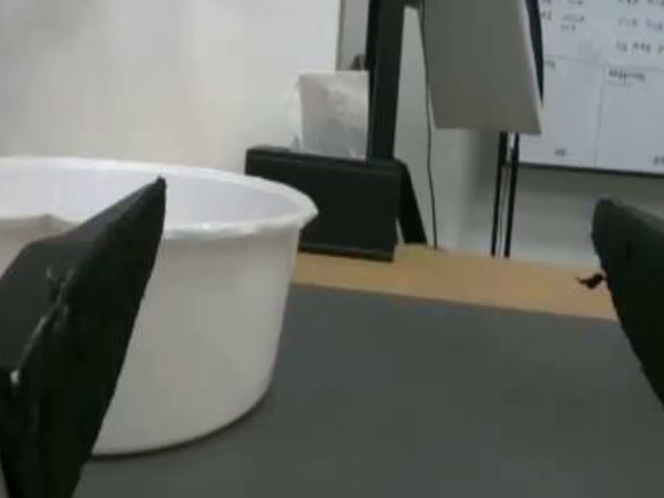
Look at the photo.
<question>For this image, determine the depth of pixel x=509, y=233. (in cm)</question>
<answer>212.8</answer>
<question>How far are pixel x=249, y=479 and pixel x=252, y=156 from each other (cm)?</question>
<answer>47.8</answer>
<question>quick check: pixel x=249, y=479 or pixel x=663, y=146 closer to cam?</question>
<answer>pixel x=249, y=479</answer>
<question>Please tell me whether pixel x=281, y=78 or pixel x=314, y=347 is farther from the camera.</question>
<answer>pixel x=281, y=78</answer>
<question>How far is pixel x=314, y=347 to pixel x=281, y=78 (cm)?</question>
<answer>47.1</answer>
<question>Estimate the camera's range to pixel x=252, y=156. (in cm)</question>
<answer>71.6</answer>
<question>If I'm looking through this camera, how far away is pixel x=200, y=461 (cm)?</question>
<answer>28.3</answer>
